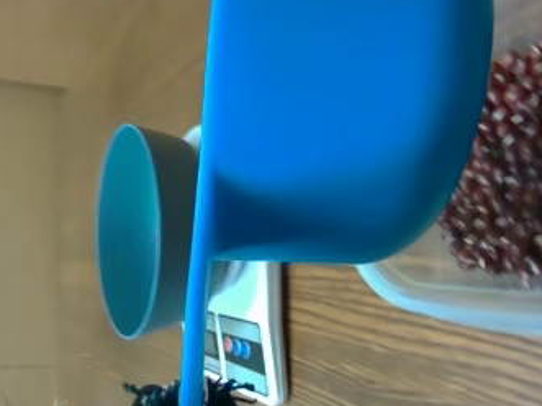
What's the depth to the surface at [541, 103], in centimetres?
Roughly 21.2 cm from the viewpoint.

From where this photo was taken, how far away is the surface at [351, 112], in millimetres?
98 mm.

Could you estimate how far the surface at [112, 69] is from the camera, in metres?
0.827 m.

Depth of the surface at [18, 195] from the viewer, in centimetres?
Close to 112.7 cm.

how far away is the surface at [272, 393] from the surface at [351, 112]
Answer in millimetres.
About 323 mm apart.

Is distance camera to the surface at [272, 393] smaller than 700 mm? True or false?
True.

